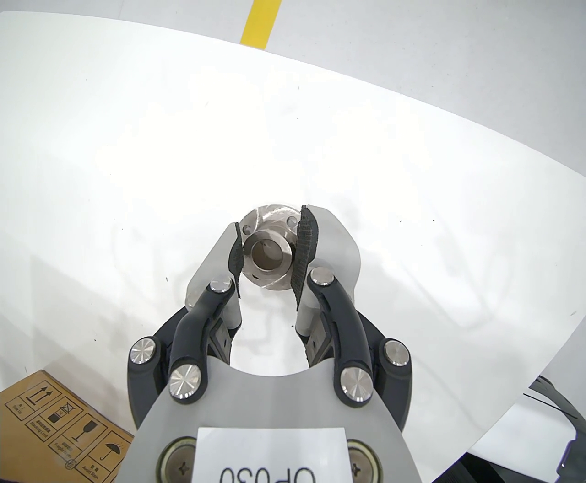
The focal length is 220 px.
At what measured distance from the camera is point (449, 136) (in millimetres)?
109

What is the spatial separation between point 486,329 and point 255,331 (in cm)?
14.7

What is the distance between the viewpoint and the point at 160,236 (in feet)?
0.546

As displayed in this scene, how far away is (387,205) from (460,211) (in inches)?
1.54

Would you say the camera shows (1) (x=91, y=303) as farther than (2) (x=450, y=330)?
Yes

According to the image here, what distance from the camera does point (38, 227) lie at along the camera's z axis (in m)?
0.205

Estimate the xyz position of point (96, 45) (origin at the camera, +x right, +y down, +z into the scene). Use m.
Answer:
(-0.139, -0.147, 0.155)

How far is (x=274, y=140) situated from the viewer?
0.133m

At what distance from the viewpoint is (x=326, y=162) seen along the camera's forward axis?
0.127 m

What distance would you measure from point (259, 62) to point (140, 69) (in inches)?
3.51

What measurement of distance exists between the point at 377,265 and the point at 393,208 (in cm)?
3.5

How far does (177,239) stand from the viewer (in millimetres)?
163

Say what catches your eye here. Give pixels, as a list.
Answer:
- metal flange [267,259]

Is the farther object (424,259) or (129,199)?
(129,199)

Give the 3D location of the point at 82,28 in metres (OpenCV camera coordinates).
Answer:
(-0.155, -0.166, 0.156)

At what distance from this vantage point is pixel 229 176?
144mm

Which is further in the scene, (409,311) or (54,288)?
(54,288)

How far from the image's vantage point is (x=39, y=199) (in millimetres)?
198
